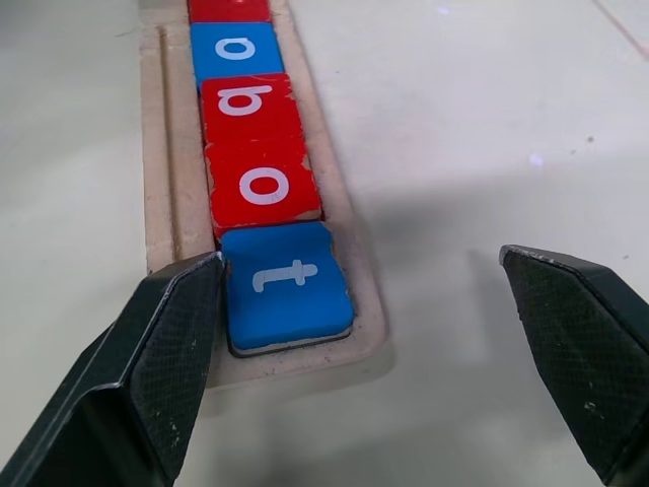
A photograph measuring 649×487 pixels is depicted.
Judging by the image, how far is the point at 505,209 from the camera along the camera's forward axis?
0.136 meters

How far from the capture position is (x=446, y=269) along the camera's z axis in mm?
121

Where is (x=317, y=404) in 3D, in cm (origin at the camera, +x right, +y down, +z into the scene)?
(0.0, 4.0, 9.9)

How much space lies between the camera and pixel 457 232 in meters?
0.128

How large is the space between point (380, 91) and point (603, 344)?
120mm

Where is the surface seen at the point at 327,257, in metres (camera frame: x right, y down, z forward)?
(0.002, 0.004, 0.107)

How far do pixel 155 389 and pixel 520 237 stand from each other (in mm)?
118

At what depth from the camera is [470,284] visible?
12.0cm

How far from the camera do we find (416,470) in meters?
0.095

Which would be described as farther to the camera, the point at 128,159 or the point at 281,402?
the point at 128,159

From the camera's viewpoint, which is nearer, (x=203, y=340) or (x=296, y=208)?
(x=203, y=340)

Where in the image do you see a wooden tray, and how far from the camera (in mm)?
[167, 203], 118 mm

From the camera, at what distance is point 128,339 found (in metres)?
0.062

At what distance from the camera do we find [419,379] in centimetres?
10.4

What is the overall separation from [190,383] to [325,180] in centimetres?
7.7

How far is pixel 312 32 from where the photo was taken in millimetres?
169

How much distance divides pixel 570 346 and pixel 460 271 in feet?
0.157

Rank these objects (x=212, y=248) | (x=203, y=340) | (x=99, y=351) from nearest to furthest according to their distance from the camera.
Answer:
(x=99, y=351) → (x=203, y=340) → (x=212, y=248)
